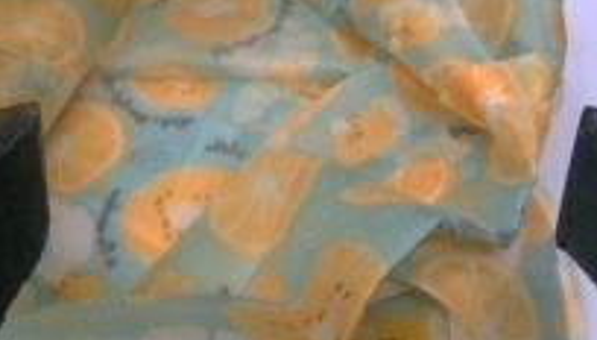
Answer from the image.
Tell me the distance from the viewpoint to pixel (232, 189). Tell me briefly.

The range from the camera to pixel (232, 189) is 22.0 cm.

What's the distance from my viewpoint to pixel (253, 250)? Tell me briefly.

Pixel (253, 250) is at a depth of 20.2 cm.

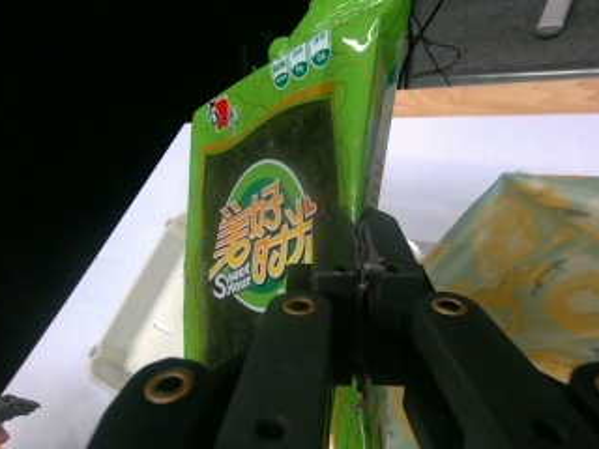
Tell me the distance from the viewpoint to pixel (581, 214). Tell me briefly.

The range from the camera to pixel (581, 214) is 19.1 cm.

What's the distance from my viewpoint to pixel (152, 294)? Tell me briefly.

Pixel (152, 294) is at a depth of 47.6 cm.

